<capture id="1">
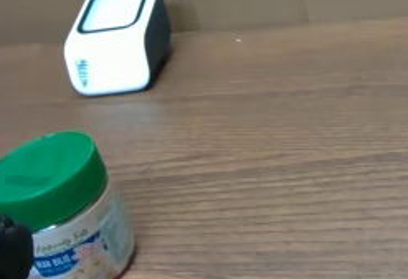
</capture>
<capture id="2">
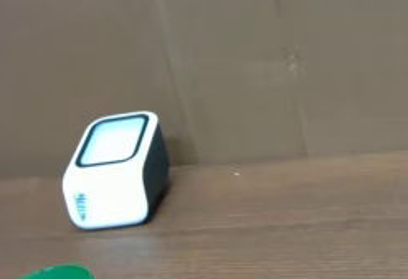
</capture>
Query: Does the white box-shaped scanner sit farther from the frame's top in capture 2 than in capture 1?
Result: Yes.
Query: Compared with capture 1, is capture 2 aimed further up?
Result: Yes.
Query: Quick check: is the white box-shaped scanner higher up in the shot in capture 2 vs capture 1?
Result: No.
